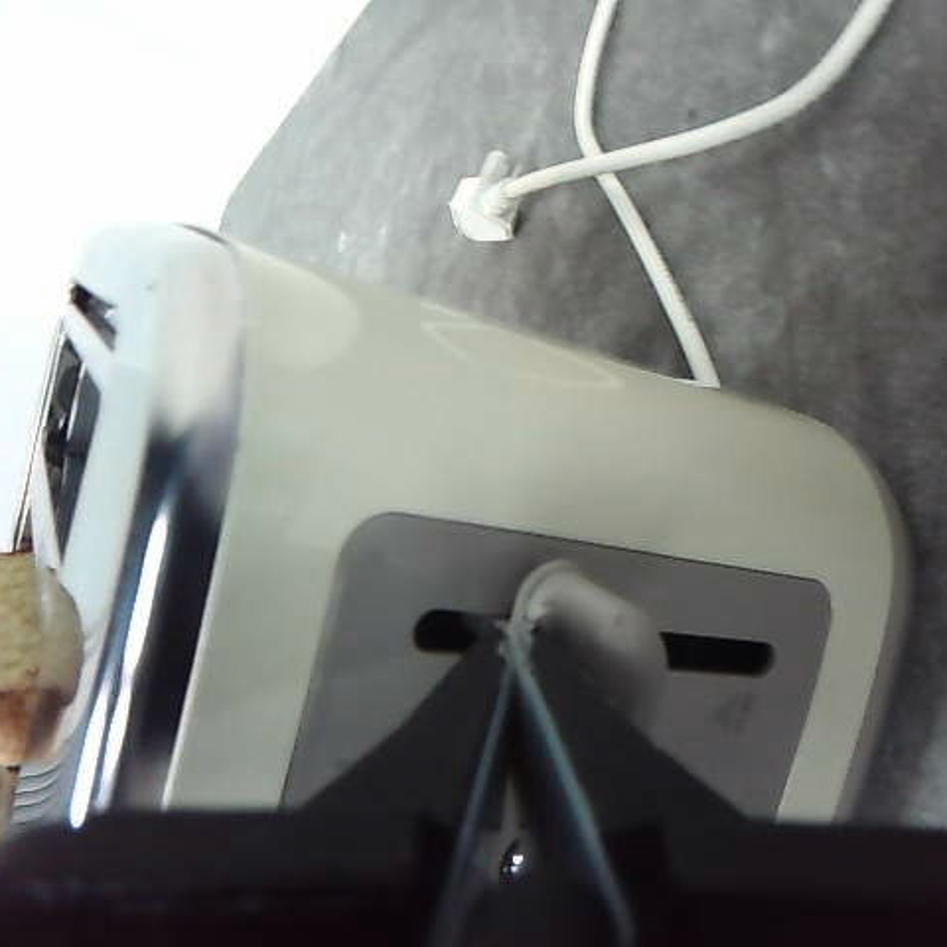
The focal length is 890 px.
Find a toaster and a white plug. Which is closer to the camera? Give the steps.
Toaster: pixel (302, 468), depth ≈ 13.0 cm
White plug: pixel (482, 212), depth ≈ 43.1 cm
Depths: 13.0 < 43.1
Closer: toaster
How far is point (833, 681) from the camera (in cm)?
19.3
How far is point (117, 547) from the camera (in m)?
0.130
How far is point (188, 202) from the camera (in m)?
1.036
